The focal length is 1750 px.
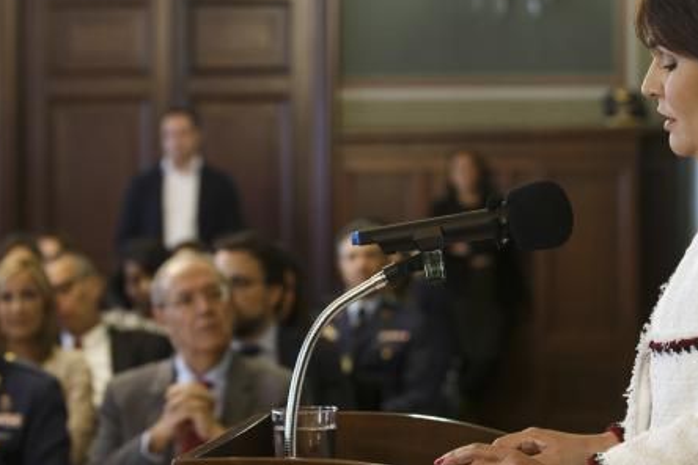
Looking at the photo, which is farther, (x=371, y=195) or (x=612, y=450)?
(x=371, y=195)

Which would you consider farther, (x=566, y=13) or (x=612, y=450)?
(x=566, y=13)

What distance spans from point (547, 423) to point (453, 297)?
1.09 meters

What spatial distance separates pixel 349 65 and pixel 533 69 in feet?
3.26

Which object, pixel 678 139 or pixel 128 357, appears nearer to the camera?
pixel 678 139

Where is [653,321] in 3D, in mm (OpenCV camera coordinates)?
(310, 91, 1777)

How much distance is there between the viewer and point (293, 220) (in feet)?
31.3

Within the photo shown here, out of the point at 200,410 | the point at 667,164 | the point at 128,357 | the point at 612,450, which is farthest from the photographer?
the point at 667,164

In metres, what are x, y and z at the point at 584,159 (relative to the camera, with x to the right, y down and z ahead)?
(1.20, -0.37, 8.92)

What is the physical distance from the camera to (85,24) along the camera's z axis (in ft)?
31.6

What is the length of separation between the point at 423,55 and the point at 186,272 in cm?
537

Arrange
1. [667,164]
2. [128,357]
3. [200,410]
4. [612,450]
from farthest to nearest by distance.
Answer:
[667,164] → [128,357] → [200,410] → [612,450]

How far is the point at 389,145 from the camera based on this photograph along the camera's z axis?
927 centimetres

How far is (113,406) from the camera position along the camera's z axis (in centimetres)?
422

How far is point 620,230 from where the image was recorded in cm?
899

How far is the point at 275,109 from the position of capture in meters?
9.57

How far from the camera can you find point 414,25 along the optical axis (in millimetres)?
9457

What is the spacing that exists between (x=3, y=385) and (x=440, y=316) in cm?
268

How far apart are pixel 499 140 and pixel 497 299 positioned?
0.95 m

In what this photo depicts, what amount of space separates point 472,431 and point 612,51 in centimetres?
749

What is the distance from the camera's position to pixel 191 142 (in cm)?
848

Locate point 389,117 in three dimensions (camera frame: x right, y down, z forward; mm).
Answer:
(217, -624, 9457)

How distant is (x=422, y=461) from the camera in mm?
2006
